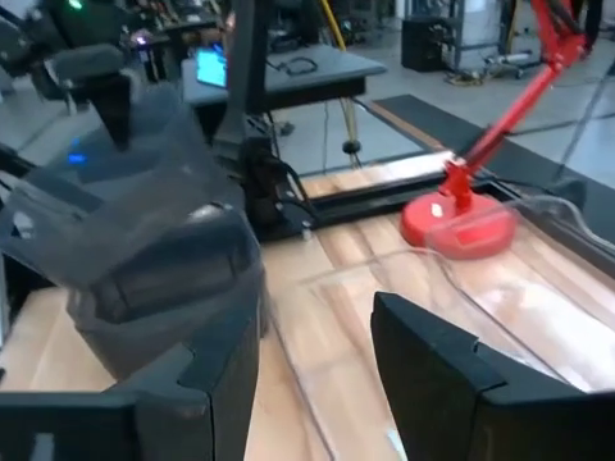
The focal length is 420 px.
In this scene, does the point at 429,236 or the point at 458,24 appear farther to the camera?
the point at 458,24

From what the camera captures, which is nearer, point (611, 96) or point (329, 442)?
point (329, 442)

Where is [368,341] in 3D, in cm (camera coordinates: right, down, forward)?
(6.4, 11.8, 44.8)

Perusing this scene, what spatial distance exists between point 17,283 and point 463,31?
4.87m

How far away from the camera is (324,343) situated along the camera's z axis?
1.473 feet

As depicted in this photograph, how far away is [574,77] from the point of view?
155.68 inches

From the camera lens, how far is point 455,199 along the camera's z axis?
0.60 m

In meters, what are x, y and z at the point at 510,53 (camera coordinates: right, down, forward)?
(2.058, -1.804, 4.353)

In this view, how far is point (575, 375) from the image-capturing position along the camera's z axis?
0.39m

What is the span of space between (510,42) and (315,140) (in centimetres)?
251.6

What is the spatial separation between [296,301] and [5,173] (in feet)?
1.37

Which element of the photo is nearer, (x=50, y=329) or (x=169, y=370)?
(x=169, y=370)

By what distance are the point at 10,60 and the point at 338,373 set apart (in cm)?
41.9

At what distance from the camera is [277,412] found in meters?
0.38

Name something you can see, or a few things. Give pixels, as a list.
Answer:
- dark grey basket (118, 167)

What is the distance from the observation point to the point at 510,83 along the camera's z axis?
402.8cm

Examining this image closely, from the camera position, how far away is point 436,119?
3.40 meters

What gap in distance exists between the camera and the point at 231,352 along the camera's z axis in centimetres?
6.8
